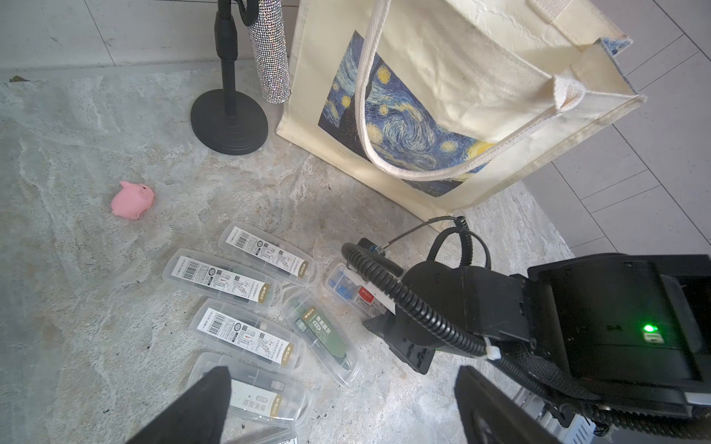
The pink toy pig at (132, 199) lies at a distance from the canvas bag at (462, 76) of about 37.6cm.
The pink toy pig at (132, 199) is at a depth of 29.4cm.
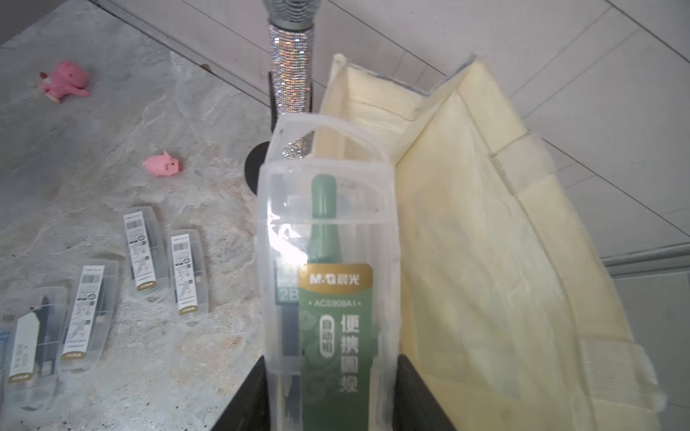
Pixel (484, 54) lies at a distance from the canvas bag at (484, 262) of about 25.2cm.
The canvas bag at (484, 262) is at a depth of 26.0cm.
